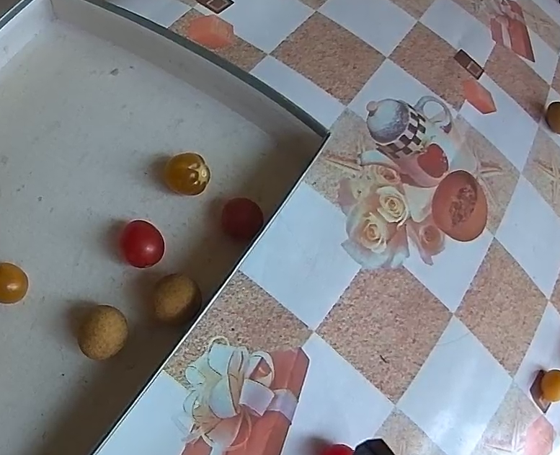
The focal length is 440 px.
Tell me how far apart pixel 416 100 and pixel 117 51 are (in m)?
0.206

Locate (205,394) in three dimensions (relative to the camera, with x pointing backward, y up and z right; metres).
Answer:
(-0.214, -0.085, -0.037)

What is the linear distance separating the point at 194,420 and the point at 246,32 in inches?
9.99

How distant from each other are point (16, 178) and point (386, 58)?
0.876 ft

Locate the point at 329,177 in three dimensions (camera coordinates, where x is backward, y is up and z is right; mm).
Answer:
(-268, 30, 31)

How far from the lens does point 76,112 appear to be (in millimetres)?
244

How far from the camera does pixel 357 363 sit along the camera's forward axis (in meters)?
0.235

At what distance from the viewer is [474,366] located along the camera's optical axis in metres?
0.249

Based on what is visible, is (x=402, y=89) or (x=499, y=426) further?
(x=402, y=89)

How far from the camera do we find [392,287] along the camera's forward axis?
253mm

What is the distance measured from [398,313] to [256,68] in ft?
0.582

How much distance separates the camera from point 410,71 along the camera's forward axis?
313mm

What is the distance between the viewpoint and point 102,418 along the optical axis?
0.196 meters

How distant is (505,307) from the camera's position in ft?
0.872

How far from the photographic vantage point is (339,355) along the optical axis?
0.234 meters

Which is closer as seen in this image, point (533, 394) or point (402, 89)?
point (533, 394)

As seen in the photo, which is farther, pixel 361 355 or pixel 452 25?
pixel 452 25

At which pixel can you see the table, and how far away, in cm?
[375,267], 25.4 cm
